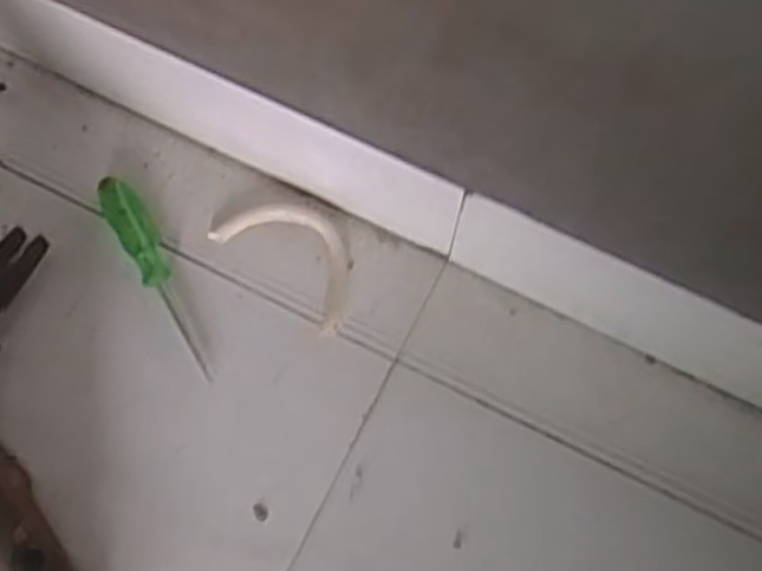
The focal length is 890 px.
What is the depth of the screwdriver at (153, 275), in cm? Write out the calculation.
Opposite edges: (97, 186), (211, 376)
Actual size across the view ≈ 13.5 cm
Apparent size = √((211 - 97)² + (376 - 186)²) = 222 px
Depth = focal length · actual size / apparent size = 890 · 13.5 / 222 = 54.1 cm
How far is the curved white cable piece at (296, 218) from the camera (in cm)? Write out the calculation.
Opposite edges: (210, 229), (335, 334)
Actual size across the view ≈ 10.1 cm
Apparent size = √((335 - 210)² + (334 - 229)²) = 163 px
Depth = focal length · actual size / apparent size = 890 · 10.1 / 163 = 55.1 cm
